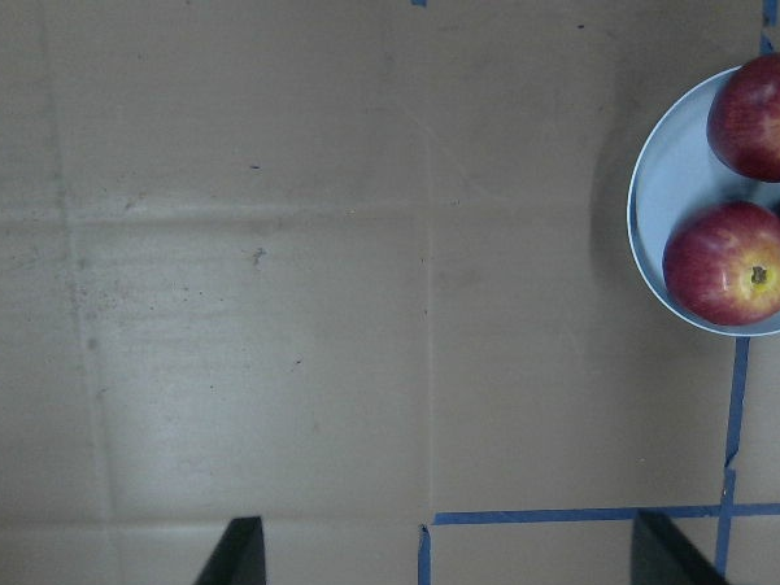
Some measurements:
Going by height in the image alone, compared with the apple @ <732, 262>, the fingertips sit lower.
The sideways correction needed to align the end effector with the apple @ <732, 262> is 7.4 inches right.
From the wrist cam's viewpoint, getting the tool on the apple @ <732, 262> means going up.
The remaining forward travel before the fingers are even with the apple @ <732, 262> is 8.5 inches.
